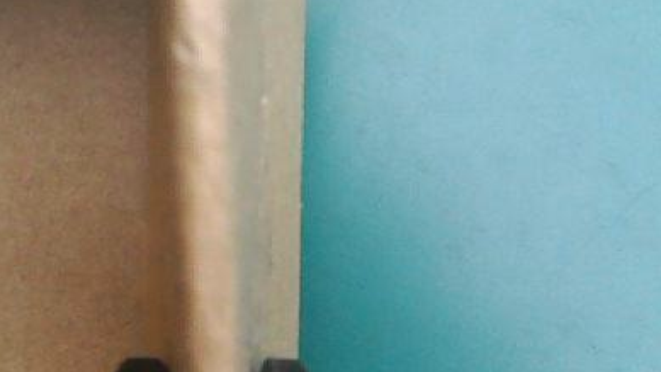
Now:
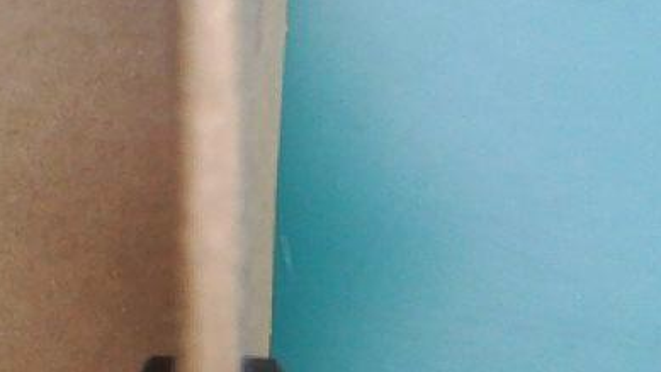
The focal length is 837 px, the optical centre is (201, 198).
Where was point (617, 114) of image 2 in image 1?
out of view
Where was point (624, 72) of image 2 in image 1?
out of view
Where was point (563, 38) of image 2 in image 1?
out of view
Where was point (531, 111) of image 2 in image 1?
out of view
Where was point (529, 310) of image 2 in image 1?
out of view
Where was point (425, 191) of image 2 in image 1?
out of view
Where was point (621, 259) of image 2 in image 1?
out of view
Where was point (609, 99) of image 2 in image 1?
out of view
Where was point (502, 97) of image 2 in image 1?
out of view
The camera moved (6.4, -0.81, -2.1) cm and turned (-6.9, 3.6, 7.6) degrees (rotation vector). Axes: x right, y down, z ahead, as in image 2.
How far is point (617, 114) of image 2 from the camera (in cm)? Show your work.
In image 1: out of view, so can't triangulate
Depth by eye ≈ 20.8 cm
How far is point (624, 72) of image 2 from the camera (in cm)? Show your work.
In image 1: out of view, so can't triangulate
Depth by eye ≈ 20.6 cm
